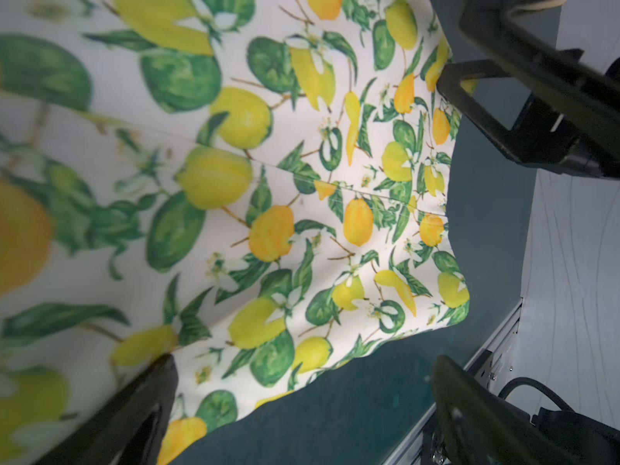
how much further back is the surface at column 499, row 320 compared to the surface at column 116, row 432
33.9 cm.
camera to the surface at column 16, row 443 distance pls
6.9 cm.
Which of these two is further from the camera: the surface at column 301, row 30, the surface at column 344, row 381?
The surface at column 344, row 381.
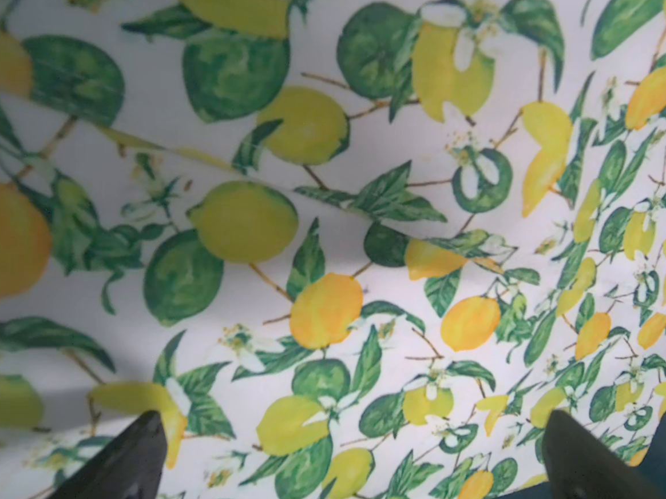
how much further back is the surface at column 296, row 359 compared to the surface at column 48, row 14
5.3 cm.
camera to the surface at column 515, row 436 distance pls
18.1 cm.
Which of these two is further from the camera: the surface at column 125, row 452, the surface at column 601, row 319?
The surface at column 601, row 319.
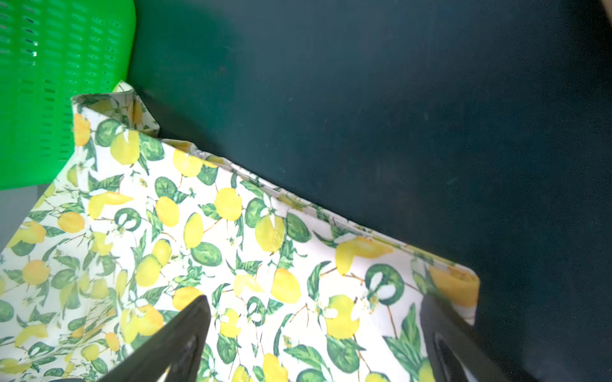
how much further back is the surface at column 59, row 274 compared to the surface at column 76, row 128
4.6 cm.
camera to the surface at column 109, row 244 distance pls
19.4 cm.
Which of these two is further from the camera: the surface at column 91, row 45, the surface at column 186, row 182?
The surface at column 91, row 45.
